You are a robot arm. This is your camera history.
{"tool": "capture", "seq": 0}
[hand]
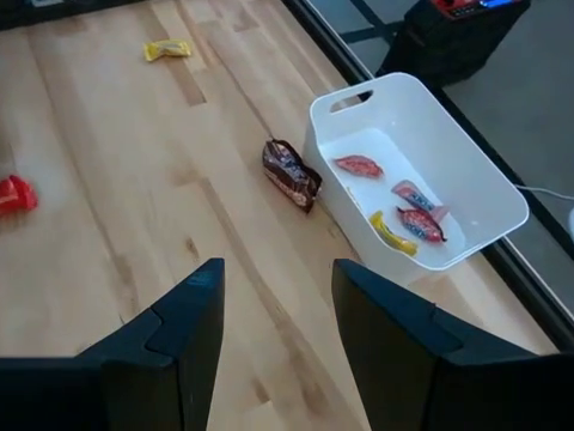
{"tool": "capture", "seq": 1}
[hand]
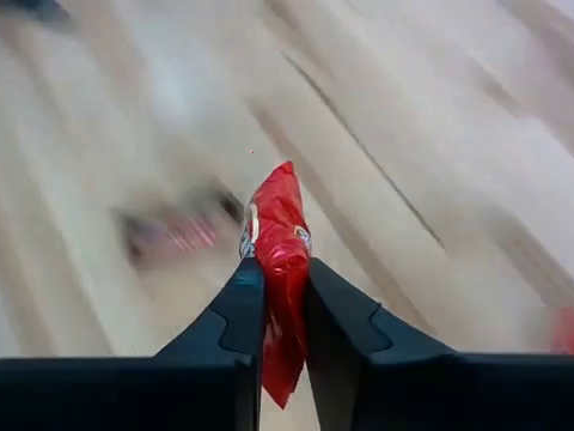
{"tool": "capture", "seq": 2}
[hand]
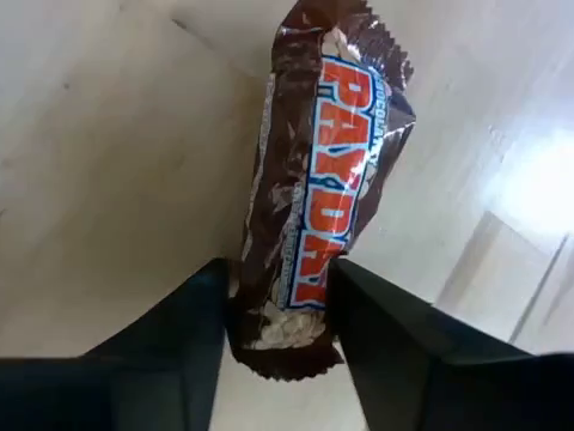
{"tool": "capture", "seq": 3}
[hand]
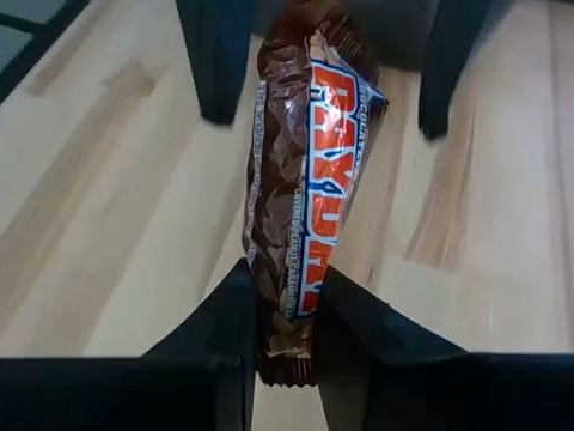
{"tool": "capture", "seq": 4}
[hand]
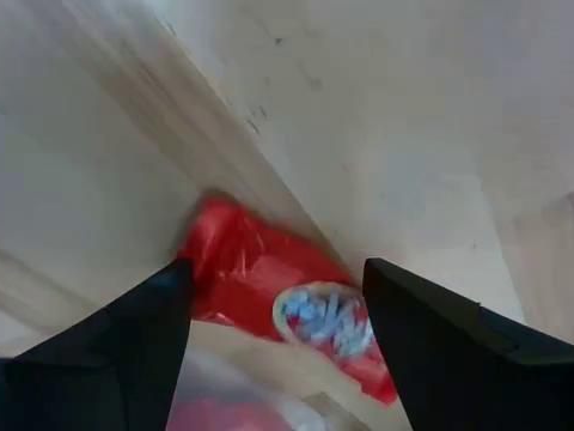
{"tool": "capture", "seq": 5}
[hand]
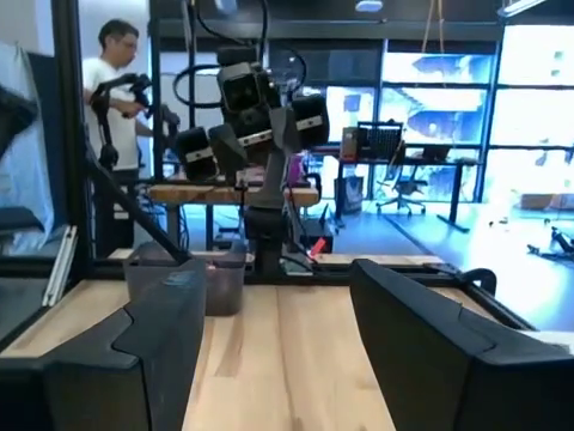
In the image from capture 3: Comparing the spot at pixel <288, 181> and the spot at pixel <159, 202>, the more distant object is the spot at pixel <159, 202>.
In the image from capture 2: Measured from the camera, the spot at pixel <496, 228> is 14.0 cm away.
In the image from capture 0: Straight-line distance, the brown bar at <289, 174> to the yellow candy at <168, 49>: 23.5 cm.
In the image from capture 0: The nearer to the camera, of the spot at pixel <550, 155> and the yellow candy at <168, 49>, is the yellow candy at <168, 49>.
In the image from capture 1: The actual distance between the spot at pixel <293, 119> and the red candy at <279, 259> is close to 19.1 cm.
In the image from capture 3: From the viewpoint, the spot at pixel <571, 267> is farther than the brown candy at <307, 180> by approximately 14.6 cm.
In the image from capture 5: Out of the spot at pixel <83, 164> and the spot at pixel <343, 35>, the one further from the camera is the spot at pixel <343, 35>.
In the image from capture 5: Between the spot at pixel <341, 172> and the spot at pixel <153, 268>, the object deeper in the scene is the spot at pixel <341, 172>.
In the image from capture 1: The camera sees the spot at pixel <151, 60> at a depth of 30.9 cm.
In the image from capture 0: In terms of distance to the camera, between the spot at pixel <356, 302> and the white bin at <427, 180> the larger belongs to the white bin at <427, 180>.
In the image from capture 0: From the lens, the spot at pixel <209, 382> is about 8.0 cm away.
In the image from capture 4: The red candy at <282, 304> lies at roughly 11.2 cm from the camera.
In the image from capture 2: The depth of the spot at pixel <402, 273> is 12.6 cm.
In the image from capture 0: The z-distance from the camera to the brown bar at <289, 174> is 39.9 cm.
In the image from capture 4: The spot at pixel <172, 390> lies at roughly 8.4 cm from the camera.
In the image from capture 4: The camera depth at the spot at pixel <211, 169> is 9.9 cm.
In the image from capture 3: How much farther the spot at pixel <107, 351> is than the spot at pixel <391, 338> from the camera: 11.5 cm.
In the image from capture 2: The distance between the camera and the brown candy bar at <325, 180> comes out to 8.0 cm.
